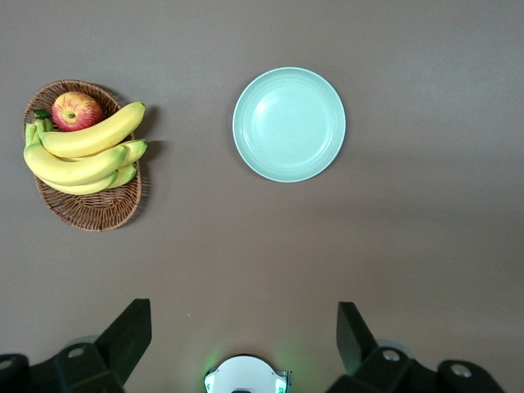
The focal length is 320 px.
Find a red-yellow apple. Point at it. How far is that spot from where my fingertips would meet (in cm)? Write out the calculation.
Where the fingertips would meet: pixel (244, 320), depth ≈ 16.4 cm
Red-yellow apple: pixel (77, 110), depth ≈ 52.0 cm
Forward = object depth - fingertip depth = 52.0 - 16.4 = 35.6 cm
Right of the fingertips ≈ -29.9 cm
Down from the fingertips ≈ -21.0 cm
Distance = sqrt(forward^2 + right^2 + down^2) = sqrt(35.6^2 + (-29.9)^2 + (-21.0)^2) = 51.0 cm
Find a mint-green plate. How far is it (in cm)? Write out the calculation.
Position in the image: (289, 125)
Opposite edges: (289, 67), (289, 182)
Apparent size = 182 - 67 = 115 px
True size ≈ 19.9 cm
Distance from the camera = focal length * true size / apparent size = 320 * 19.9 / 115 = 55.4 cm
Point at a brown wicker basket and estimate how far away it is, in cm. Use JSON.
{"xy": [91, 210], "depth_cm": 63.0}
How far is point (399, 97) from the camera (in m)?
0.56
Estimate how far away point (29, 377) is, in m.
0.10
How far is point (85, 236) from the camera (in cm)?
65.8
